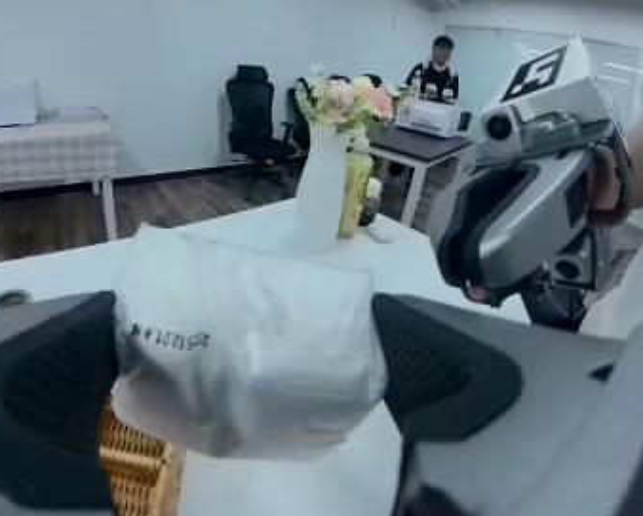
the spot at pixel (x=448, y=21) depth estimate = 160.5 in
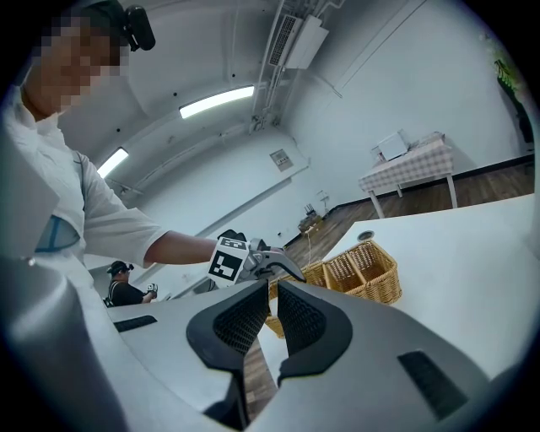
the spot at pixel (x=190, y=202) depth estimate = 98.7 in
